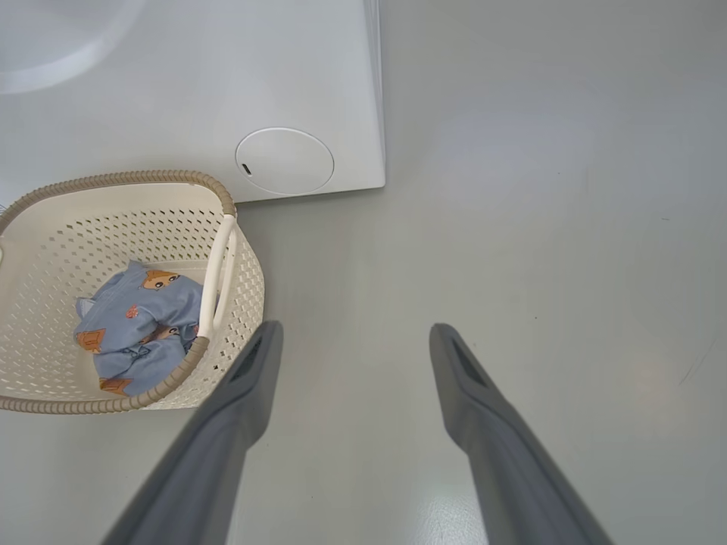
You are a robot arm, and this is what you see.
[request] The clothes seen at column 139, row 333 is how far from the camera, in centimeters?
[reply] 36.8 cm
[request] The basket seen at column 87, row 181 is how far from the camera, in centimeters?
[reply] 35.1 cm
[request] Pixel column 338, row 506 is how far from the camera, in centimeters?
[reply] 33.7 cm
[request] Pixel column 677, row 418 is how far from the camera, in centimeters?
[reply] 32.7 cm
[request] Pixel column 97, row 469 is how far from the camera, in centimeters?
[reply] 38.0 cm
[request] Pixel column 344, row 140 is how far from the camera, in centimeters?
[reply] 37.7 cm
